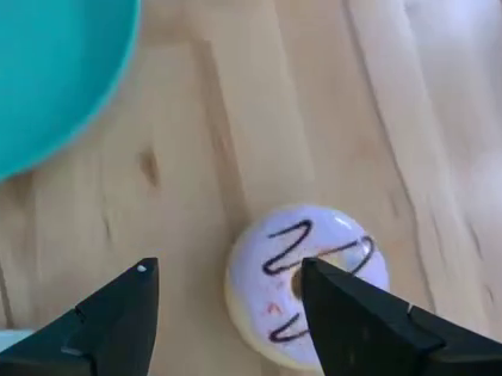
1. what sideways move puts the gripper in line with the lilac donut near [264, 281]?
19 millimeters right
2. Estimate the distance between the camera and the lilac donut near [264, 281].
around 183 millimeters
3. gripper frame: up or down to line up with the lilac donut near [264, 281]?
down
